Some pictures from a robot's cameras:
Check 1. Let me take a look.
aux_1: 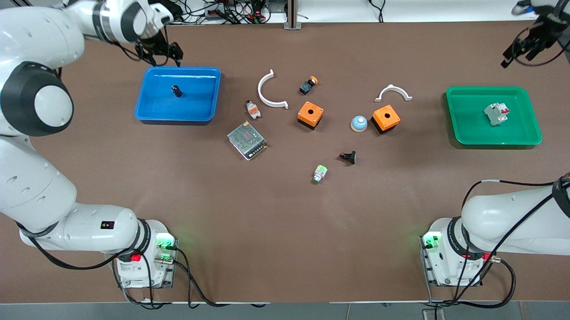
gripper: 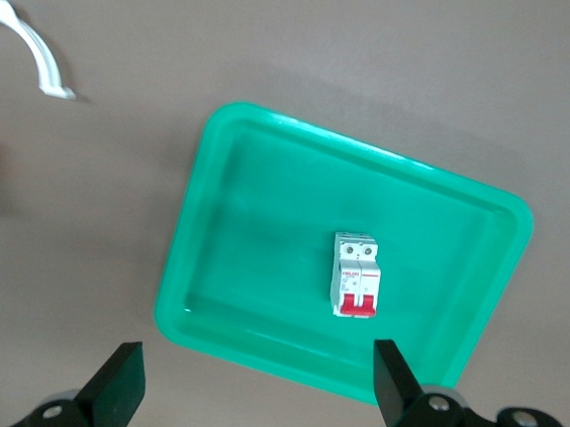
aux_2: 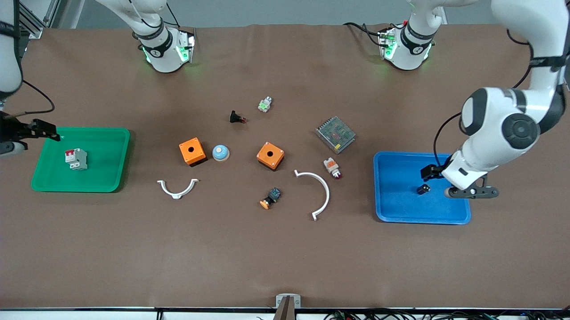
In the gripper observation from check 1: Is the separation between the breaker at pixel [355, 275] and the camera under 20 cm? no
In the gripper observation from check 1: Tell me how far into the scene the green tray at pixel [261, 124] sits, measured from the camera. The range from the camera to the green tray at pixel [261, 124] is 37.1 cm.
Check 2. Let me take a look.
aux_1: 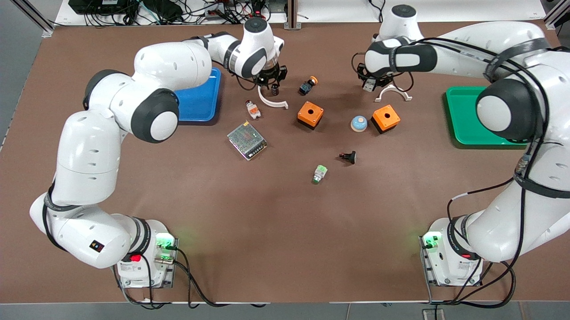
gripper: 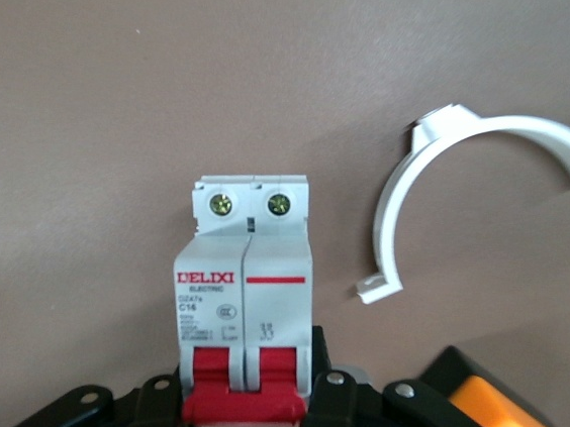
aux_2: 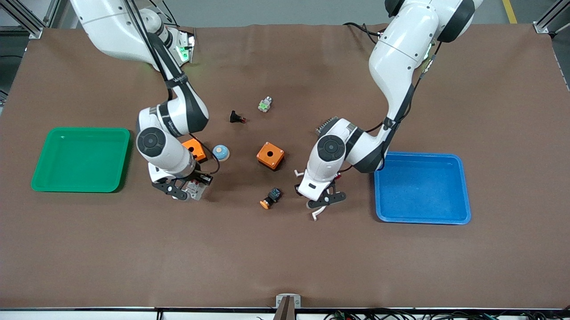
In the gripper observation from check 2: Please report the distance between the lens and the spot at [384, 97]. Along the camera's viewing axis, the spot at [384, 97] is 20.3 cm out.
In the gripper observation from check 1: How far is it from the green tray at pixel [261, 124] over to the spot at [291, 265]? The distance from the green tray at pixel [261, 124] to the spot at [291, 265] is 15.2 cm.
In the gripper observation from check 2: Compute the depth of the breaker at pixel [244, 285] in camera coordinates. The estimated depth of the breaker at pixel [244, 285] from the camera is 10.3 cm.
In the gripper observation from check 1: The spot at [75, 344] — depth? The estimated depth of the spot at [75, 344] from the camera is 45.6 cm.
